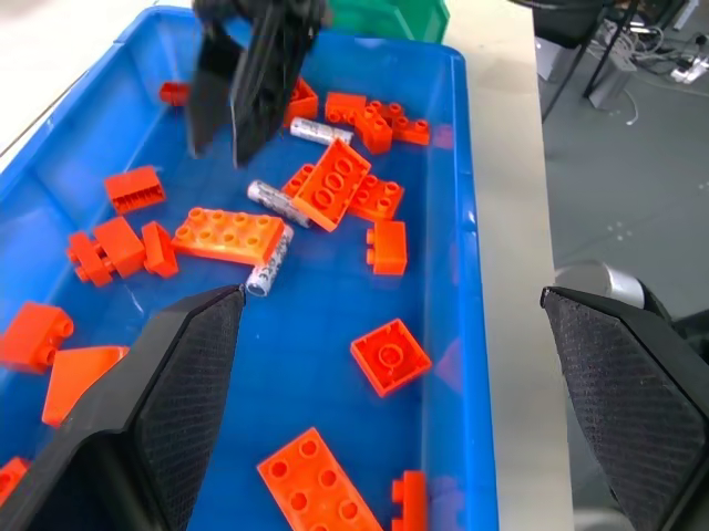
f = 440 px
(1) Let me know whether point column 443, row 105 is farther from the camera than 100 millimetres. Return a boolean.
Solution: true
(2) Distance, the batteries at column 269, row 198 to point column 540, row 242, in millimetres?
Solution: 180 millimetres
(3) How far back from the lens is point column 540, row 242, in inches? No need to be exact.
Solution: 11 inches
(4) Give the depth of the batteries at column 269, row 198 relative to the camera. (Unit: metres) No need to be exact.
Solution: 0.27 metres
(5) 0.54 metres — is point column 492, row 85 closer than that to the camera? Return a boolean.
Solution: true
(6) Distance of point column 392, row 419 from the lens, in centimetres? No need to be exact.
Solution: 21 centimetres
